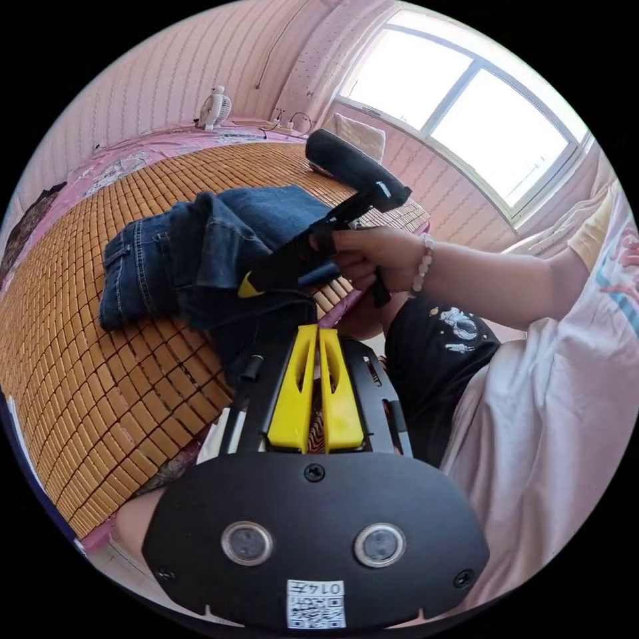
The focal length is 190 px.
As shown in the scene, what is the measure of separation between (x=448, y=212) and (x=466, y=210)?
0.445ft

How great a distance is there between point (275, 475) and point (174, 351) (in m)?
0.22

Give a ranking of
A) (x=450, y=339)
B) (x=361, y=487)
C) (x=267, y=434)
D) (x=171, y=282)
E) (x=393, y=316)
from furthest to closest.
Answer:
(x=393, y=316) → (x=450, y=339) → (x=171, y=282) → (x=267, y=434) → (x=361, y=487)

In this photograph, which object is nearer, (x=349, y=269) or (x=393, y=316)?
(x=349, y=269)

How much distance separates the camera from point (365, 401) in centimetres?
7.4

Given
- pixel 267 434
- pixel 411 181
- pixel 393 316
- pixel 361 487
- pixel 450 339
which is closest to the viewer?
pixel 361 487

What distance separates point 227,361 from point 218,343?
0.89 inches

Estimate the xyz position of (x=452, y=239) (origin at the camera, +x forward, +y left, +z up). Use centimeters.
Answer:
(112.7, -99.0, 64.8)

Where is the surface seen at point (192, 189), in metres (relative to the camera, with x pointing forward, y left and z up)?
(0.318, 0.315, 0.333)

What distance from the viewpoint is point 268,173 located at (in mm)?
447

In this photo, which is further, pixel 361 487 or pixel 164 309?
pixel 164 309

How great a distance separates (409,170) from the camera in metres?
1.01

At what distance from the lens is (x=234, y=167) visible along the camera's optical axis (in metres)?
0.41

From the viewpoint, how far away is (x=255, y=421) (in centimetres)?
6.4

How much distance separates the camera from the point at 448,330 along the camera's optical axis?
246 millimetres

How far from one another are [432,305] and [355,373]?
0.26 m

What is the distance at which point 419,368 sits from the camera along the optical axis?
0.24 metres

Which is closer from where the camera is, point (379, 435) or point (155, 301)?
point (379, 435)

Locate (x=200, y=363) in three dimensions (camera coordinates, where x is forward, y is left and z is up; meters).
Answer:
(0.196, 0.146, -0.046)

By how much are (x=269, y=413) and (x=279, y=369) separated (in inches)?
0.93

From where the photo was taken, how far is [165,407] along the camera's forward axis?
157 millimetres

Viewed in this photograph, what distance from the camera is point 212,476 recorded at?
0.04m

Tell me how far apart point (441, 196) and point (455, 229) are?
0.856 ft
